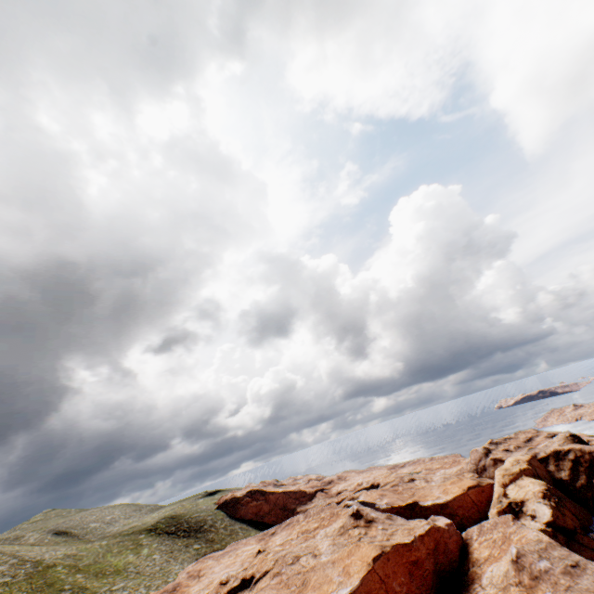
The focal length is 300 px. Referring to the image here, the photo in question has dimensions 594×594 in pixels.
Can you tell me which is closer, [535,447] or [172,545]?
[172,545]

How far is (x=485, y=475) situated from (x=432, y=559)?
38.5m

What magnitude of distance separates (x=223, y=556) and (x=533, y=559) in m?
48.9

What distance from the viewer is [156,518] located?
7700 centimetres

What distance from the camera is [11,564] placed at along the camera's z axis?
54.6 meters

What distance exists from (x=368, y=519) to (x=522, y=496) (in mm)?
26922

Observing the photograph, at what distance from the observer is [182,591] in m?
46.8

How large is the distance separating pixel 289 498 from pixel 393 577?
156 feet

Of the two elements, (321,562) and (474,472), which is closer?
(321,562)

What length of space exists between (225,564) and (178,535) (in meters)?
20.7

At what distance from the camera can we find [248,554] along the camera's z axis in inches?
2046

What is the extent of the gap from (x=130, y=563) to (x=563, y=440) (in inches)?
3516

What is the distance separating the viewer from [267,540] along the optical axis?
58812mm

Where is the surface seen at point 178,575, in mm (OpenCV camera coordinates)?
(-20557, 48450, 51594)

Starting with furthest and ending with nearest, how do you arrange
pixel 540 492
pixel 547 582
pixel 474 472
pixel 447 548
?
pixel 474 472
pixel 540 492
pixel 447 548
pixel 547 582

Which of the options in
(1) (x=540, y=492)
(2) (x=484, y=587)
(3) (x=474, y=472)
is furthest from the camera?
(3) (x=474, y=472)

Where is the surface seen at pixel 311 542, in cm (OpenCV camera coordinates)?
(252, 4308, 5212)

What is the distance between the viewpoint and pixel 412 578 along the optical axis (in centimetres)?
3809

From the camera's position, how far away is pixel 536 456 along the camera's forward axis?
204 feet

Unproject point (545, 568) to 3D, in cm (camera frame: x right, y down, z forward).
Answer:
(2688, 2939, 3216)

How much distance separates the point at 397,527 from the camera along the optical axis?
49875 mm

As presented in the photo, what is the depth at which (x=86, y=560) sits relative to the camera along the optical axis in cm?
5734

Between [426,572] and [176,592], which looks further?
[176,592]
